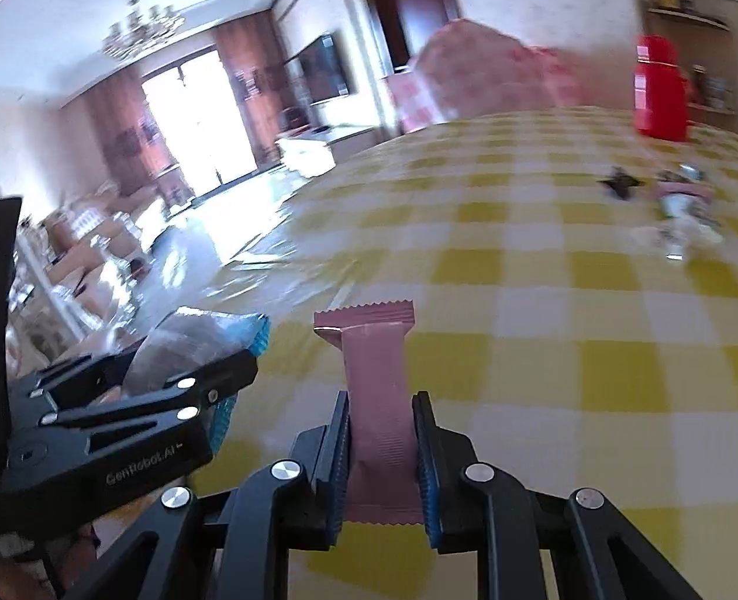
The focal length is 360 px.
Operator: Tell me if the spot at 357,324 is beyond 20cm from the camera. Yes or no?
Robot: no
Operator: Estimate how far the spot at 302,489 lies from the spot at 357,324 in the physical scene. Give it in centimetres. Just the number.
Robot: 5.8
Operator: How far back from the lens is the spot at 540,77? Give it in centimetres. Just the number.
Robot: 113.4
